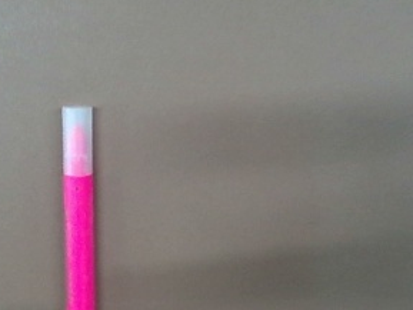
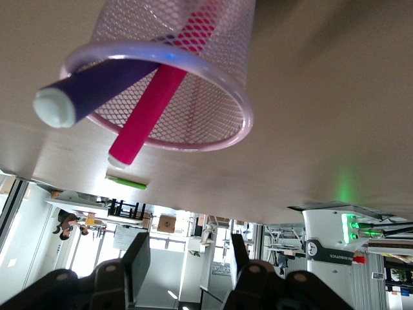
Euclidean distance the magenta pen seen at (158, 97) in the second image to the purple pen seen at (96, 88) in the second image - 3.8 cm.
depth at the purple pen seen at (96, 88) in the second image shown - 9.3 cm.
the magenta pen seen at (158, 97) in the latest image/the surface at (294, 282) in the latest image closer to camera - The surface at (294, 282) in the latest image.
